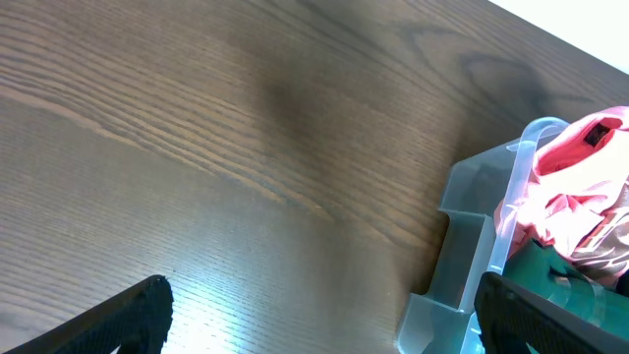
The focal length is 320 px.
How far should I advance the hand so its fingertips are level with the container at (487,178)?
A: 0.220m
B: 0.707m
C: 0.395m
A
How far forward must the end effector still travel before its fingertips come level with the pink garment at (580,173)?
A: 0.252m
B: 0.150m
B
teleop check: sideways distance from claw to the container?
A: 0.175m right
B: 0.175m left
A
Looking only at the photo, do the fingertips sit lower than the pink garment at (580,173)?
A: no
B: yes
B
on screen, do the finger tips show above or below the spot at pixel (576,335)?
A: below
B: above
B
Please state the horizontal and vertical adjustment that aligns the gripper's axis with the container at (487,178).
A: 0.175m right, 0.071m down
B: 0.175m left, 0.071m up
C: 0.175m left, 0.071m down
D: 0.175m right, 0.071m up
A
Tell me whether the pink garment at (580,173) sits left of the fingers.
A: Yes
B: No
B
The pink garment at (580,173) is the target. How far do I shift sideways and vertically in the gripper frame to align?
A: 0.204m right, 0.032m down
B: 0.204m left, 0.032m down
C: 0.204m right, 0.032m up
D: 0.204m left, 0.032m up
A
